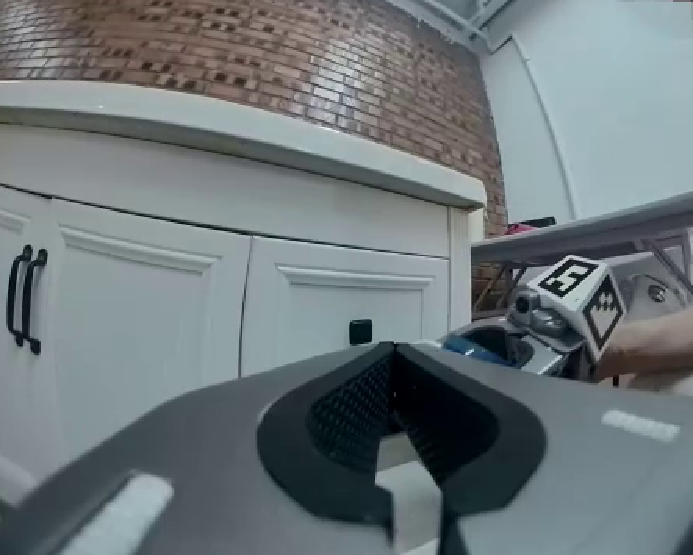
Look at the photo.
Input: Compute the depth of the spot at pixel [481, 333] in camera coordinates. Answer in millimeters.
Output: 194 millimeters.
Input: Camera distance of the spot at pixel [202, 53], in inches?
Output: 29.8 inches.
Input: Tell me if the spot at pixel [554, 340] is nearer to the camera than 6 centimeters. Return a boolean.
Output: False
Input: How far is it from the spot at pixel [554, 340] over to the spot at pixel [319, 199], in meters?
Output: 0.294 meters.
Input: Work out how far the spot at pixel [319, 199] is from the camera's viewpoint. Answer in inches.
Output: 11.8 inches.
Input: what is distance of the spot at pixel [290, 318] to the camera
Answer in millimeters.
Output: 283 millimeters.
